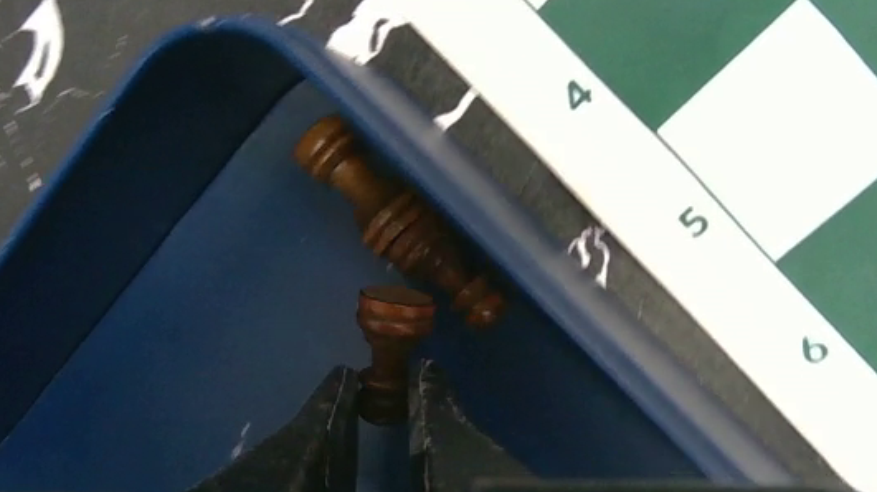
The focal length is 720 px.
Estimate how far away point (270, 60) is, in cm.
14.2
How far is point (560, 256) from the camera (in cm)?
14.5
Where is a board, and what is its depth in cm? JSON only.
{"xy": [801, 73], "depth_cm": 14.3}
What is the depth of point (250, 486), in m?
0.082
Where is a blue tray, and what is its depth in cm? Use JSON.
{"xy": [159, 304], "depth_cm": 18.6}
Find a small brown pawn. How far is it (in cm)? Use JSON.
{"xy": [407, 235], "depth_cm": 14.1}
